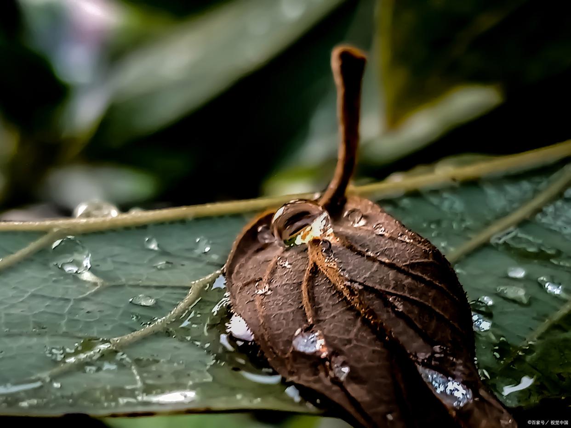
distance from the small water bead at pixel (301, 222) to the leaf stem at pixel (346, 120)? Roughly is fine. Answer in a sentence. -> That's roughly 1 cm.
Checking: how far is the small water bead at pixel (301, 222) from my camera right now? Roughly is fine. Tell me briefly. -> Maybe 6 cm.
